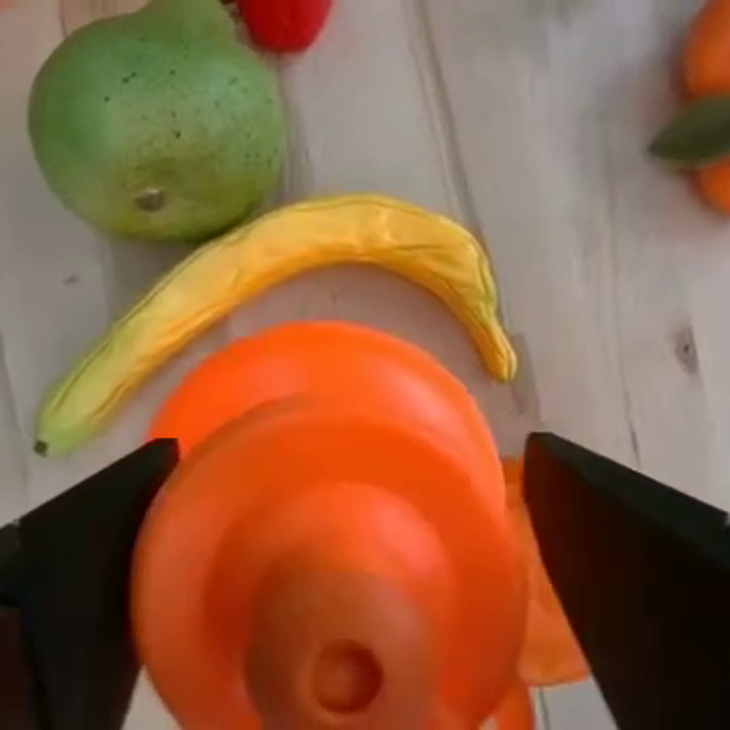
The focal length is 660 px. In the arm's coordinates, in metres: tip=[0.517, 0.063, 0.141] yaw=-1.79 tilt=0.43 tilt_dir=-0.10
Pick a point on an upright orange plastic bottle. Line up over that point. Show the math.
Upright orange plastic bottle: at (329, 530)
Going straight down, the gripper lands at: (370, 474)
Error right in the image ≈ -0.006 m
Error up in the image ≈ -0.002 m
Image right, in the arm's axes = (cos(yaw), sin(yaw)) = (cos(-1.79), sin(-1.79)) = (-0.217, -0.976)
Image up, in the arm's axes = (-sin(yaw), cos(yaw)) = (0.976, -0.217)
Move = error right × image right + error up × image up = -0.006 × (-0.217, -0.976) + (-0.002) × (0.976, -0.217) = (-0.001, 0.006) m
Goal = tip + move = (0.517, 0.063) + (-0.001, 0.006) = (0.516, 0.069) m
Length of the move = √((-0.001)² + 0.006²) = 0.006 m
Already lined up (within 0.02 m)? 0.006 < 0.02, so yes
